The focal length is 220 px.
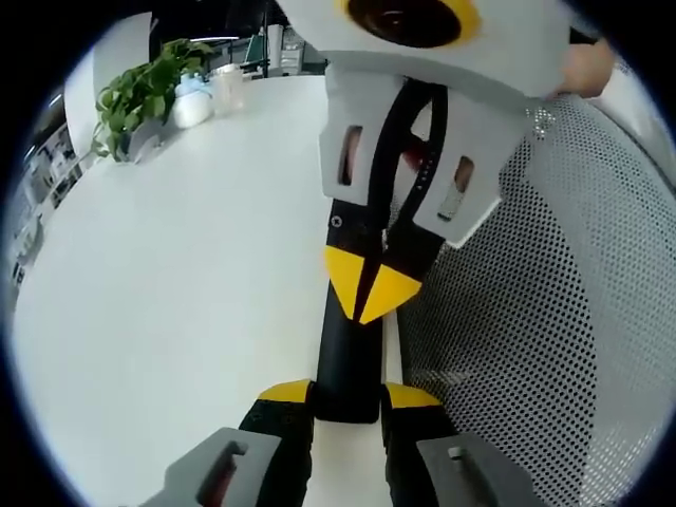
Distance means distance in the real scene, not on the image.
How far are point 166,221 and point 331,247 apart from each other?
0.220 m

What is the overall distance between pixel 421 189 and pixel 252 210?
17.7 centimetres

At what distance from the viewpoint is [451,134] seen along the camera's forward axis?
66 millimetres

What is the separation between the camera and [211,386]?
0.373 feet

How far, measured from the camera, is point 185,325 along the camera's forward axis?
5.23 inches

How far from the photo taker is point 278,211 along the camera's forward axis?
20.7 centimetres

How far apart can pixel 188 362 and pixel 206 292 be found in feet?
0.192

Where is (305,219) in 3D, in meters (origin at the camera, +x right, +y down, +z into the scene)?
(-0.041, -0.048, 0.204)

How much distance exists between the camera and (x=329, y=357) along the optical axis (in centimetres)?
12.9

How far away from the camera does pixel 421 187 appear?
85 mm

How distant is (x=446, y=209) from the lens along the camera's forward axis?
8.4 cm

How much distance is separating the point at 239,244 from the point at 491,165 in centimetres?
19.1

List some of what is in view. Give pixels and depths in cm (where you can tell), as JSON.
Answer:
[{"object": "potted green plant", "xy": [143, 95]}, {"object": "slim black remote control", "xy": [346, 364], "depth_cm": 12.4}, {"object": "glass jar", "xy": [227, 87]}, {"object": "white table", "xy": [190, 285], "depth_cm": 15.2}]

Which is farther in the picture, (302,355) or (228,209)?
(228,209)

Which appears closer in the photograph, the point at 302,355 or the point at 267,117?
the point at 302,355

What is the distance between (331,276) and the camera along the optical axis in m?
0.121

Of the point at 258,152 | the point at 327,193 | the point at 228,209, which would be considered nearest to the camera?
the point at 327,193

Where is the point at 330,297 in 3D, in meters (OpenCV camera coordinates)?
(-0.013, 0.018, 0.150)
